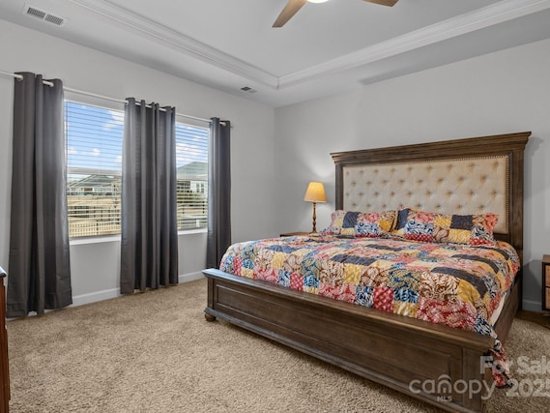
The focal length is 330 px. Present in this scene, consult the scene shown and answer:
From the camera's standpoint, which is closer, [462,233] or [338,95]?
[462,233]

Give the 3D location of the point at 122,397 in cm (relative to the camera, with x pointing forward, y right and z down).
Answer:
(177, -82, 102)

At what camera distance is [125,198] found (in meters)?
3.49

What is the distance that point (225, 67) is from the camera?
3.82 m

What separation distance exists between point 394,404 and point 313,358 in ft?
1.98

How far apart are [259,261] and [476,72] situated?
9.93ft

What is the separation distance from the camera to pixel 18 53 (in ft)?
9.42

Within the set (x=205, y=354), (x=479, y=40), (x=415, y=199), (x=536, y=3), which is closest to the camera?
(x=205, y=354)

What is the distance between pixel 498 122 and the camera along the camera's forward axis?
11.1 ft

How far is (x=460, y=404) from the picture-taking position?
1.54m

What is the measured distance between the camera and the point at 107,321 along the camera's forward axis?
284cm

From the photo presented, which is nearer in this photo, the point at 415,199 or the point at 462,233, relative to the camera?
the point at 462,233

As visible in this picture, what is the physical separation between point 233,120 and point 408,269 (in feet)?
11.7

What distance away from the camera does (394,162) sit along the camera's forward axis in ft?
13.2

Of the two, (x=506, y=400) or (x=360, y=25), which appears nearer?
(x=506, y=400)

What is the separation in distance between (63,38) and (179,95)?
1.30 meters

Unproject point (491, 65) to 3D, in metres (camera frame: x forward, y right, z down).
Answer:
(3.41, 2.20, -1.44)

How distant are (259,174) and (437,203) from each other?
2557 mm

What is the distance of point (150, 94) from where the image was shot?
380 cm

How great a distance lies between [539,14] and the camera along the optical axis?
2718mm

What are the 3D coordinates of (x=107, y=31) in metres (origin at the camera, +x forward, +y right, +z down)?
(2.96, -1.50, -1.57)

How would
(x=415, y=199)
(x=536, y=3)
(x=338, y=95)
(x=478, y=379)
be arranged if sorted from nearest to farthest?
(x=478, y=379) → (x=536, y=3) → (x=415, y=199) → (x=338, y=95)

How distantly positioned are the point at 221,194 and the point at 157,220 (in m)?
1.05
